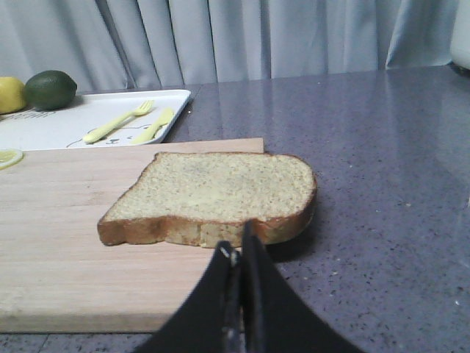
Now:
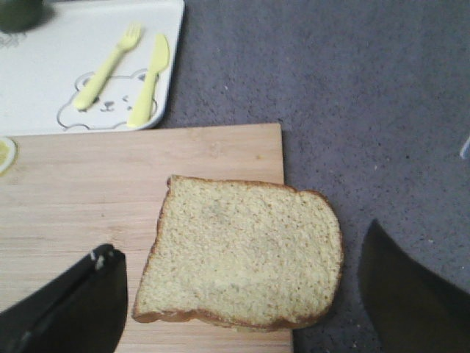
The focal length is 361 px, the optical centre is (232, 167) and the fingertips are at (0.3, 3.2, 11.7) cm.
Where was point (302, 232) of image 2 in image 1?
[276, 174]
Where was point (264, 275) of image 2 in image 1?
[237, 196]
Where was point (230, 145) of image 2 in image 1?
[217, 149]
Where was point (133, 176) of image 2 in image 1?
[124, 165]
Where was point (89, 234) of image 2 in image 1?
[71, 197]
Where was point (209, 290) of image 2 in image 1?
[181, 205]
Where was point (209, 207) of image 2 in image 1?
[191, 165]
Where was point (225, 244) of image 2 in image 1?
[202, 182]
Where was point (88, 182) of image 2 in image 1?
[81, 170]
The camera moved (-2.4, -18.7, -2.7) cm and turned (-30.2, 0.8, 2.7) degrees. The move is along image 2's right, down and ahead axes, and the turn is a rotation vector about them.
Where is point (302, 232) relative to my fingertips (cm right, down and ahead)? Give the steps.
Same point in image 1: (276, 174)
Lens distortion: small
Corrected for the turn = (276, 174) rotated by (30.2, -0.8, -2.7) degrees = (272, -36)
Disparity in y = -36 − 232 = -268 px
Pixels from centre = -36 − 167 = -203 px
Depth = (focal length × move down − pixels from centre × move ahead) / disparity = (361 × (-18.7) − (-203) × (-2.7)) / (-268) = (-6750.7 − 548.1) / (-268) = -7298.8 / (-268) = 27.2 cm
Right of the camera = (x − centre x) × depth / focal length = (302 − 232) × 27.2 / 361 = 5.3 cm
Down from the camera = (y − centre y) × depth / focal length = (232 − 167) × 27.2 / 361 = 4.9 cm
Offset = (right, down, depth) − fingertips = (5.3, 4.9, 27.2) − (0.3, 3.2, 11.7) = (5.0, 1.7, 15.5) cm
Would closing now pinch that exact spot? no
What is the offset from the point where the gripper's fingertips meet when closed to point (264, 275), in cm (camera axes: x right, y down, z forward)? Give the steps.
Same point in image 1: (237, 196)
Lens distortion: small
Corrected for the turn = (237, 196) rotated by (30.2, -0.8, -2.7) degrees = (229, -6)
Disparity in y = -6 − 275 = -281 px
Pixels from centre = -6 − 167 = -173 px
Depth = (focal length × move down − pixels from centre × move ahead) / disparity = (361 × (-18.7) − (-173) × (-2.7)) / (-281) = (-6750.7 − 467.1) / (-281) = -7217.8 / (-281) = 25.7 cm
Right of the camera = (x − centre x) × depth / focal length = (264 − 232) × 25.7 / 361 = 2.3 cm
Down from the camera = (y − centre y) × depth / focal length = (275 − 167) × 25.7 / 361 = 7.7 cm
Offset = (right, down, depth) − fingertips = (2.3, 7.7, 25.7) − (0.3, 3.2, 11.7) = (2.0, 4.5, 14.0) cm
Would closing now pinch that exact spot? no
